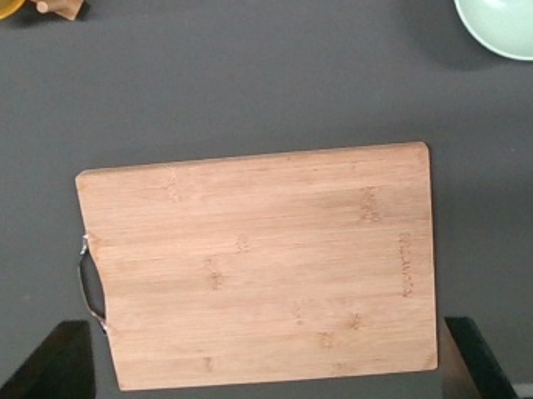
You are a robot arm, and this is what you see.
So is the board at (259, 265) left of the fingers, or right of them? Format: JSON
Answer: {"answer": "left"}
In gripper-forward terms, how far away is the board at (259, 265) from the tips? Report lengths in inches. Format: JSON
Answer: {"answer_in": 16.0}
